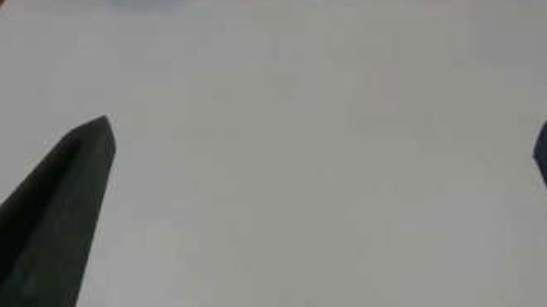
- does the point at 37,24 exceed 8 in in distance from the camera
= Yes
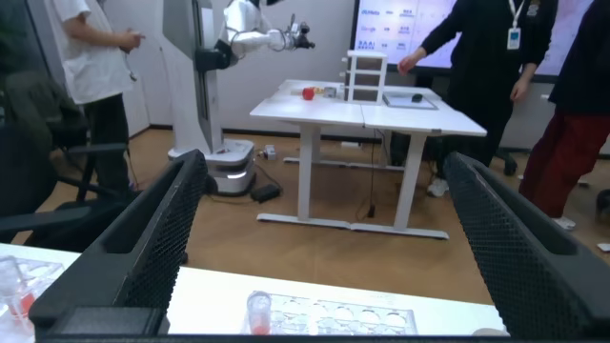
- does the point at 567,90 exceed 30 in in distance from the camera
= Yes
